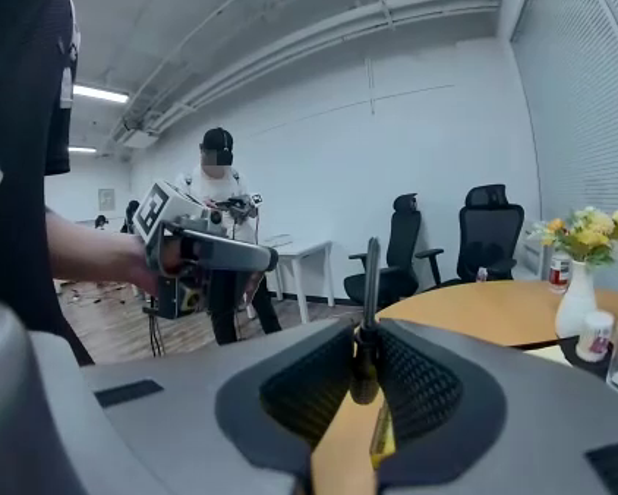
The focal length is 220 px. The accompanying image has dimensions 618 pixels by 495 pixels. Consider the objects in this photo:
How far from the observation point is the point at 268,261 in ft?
0.743

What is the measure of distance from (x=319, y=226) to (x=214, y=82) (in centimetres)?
220.7

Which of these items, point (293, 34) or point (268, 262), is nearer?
point (268, 262)

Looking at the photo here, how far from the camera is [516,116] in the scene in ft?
3.623

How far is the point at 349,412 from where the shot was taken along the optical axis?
368mm

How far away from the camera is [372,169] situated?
6.518 feet

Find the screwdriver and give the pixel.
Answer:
(371, 277)

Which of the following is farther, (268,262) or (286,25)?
(286,25)

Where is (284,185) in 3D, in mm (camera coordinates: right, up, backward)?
(-303, 726, -2591)

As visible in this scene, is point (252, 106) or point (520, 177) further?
point (252, 106)

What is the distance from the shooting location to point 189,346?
2.088m

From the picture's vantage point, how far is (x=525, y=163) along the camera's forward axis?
1.151 metres

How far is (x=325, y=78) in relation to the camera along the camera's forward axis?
6.762 ft

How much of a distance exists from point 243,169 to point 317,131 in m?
1.201

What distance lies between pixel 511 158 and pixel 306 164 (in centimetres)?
207.0

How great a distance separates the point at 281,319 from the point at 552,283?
232.0cm

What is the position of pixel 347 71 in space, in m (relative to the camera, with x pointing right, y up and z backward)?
(0.319, 1.896, -1.909)

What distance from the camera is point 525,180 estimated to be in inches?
46.58
